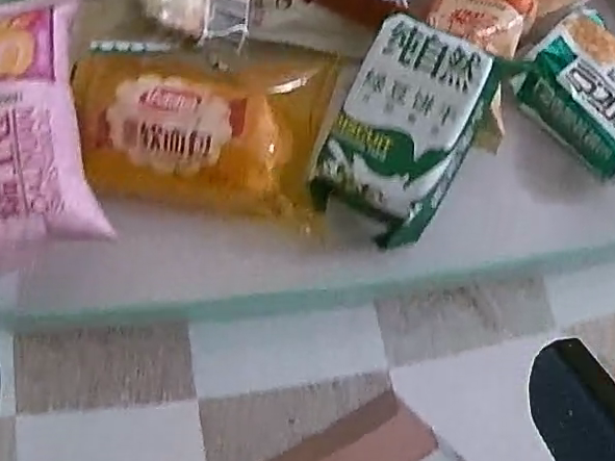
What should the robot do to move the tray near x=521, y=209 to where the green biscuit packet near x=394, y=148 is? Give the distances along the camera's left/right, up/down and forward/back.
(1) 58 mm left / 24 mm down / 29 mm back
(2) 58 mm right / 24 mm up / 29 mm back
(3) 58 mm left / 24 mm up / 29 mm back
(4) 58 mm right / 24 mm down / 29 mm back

3

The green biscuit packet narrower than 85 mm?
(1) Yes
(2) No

1

